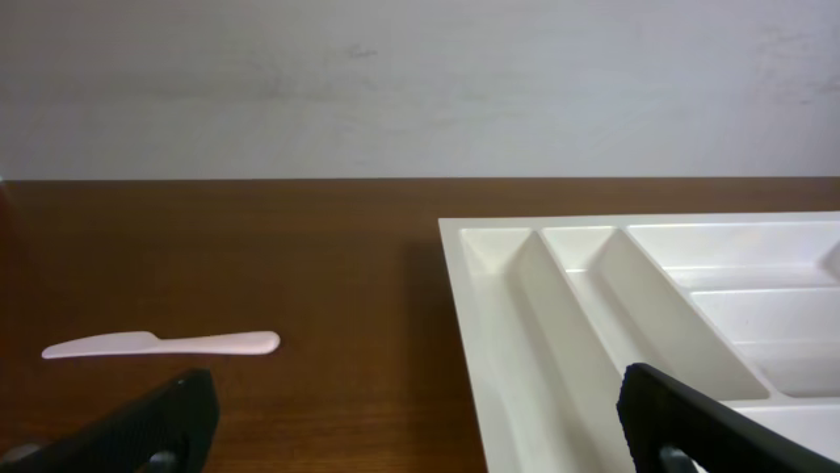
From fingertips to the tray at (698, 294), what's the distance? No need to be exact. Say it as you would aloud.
thirty-two centimetres
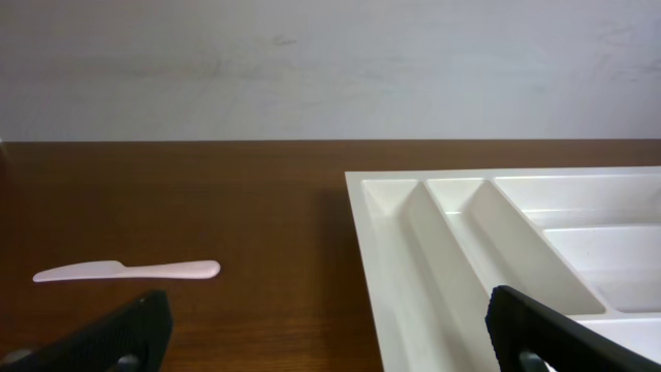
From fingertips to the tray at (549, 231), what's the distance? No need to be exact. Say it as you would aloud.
thirty-two centimetres
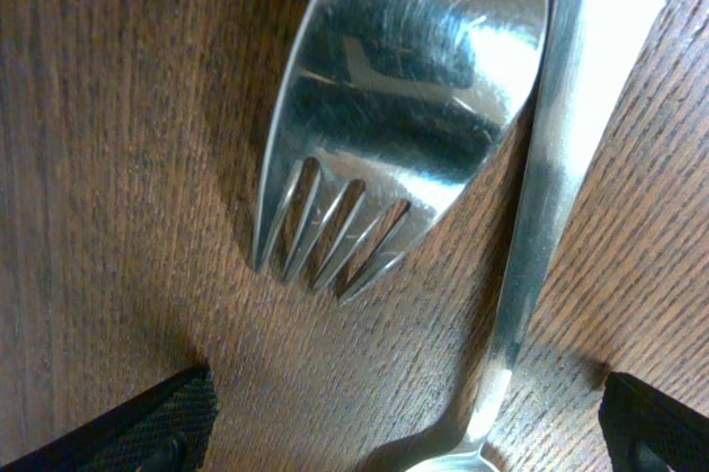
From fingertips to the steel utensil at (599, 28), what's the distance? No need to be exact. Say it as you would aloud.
eight centimetres
